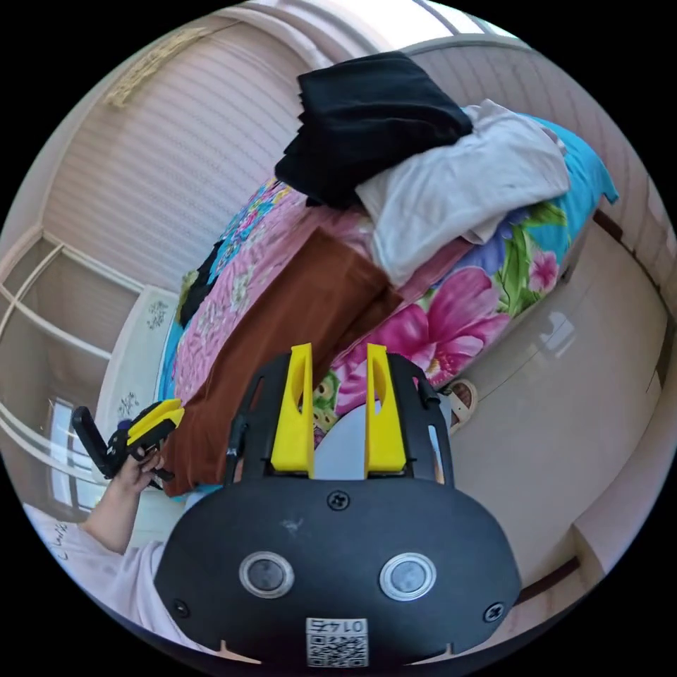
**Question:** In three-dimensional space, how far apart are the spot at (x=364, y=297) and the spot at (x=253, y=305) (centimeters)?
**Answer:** 28.9 cm

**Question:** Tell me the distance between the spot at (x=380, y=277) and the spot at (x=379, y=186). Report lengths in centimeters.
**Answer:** 21.0 cm

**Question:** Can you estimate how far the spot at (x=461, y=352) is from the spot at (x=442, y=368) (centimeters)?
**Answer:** 3.9 cm

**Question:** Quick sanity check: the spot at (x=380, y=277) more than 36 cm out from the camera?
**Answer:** No

